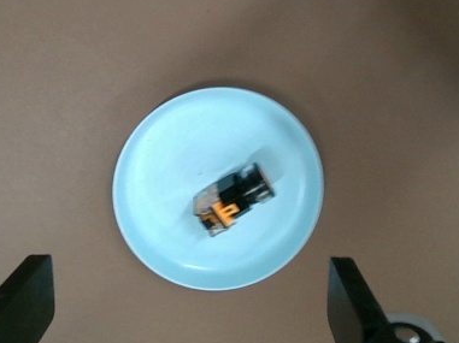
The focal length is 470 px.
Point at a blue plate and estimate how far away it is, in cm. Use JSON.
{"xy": [207, 131], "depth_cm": 41.5}
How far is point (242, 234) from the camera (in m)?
0.432
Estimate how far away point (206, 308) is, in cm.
44.4
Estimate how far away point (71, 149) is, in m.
0.411
